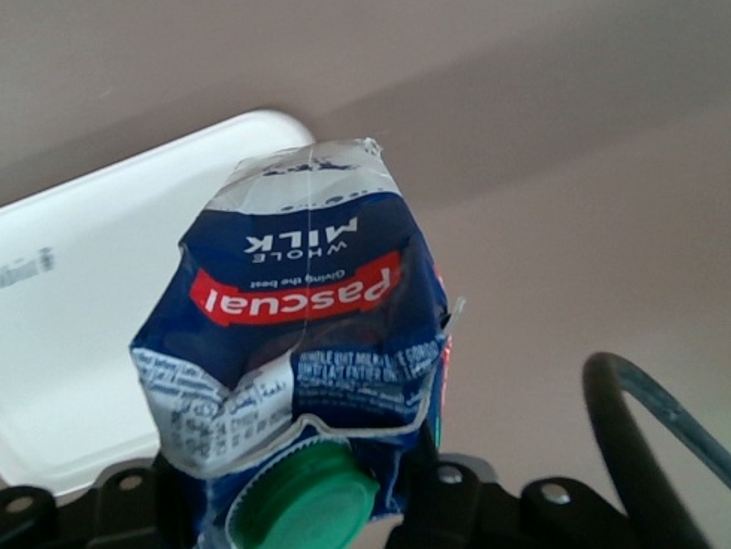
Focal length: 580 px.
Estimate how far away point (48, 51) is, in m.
0.339
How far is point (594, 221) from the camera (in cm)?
40.7
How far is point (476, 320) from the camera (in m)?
0.427
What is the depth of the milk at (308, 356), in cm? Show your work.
Real span: about 6.3 cm
Endpoints: (146, 404), (449, 315)
Span in pixels = sqrt((449 - 146)^2 + (404 - 315)^2) = 316 px
Distance from the camera = focal length * real span / span in pixels = 580 * 6.3 / 316 = 11.6 cm
